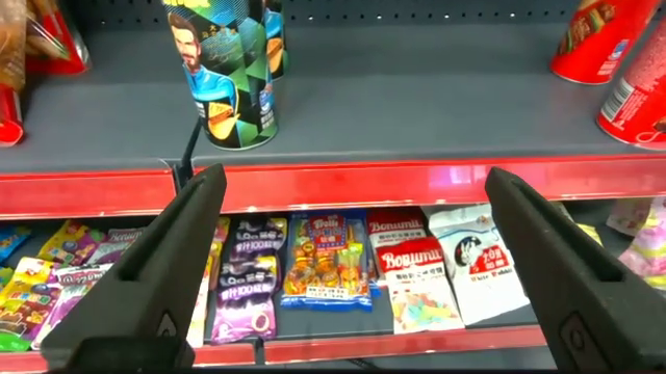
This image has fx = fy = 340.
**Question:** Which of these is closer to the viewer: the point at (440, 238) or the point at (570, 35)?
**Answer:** The point at (570, 35).

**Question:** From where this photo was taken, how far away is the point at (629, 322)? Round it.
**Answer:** The depth is 7 cm.

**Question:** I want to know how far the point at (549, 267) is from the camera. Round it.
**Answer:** 9 cm.

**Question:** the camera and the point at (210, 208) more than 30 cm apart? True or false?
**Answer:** False

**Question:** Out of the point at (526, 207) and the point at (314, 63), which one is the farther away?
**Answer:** The farther one is the point at (314, 63).

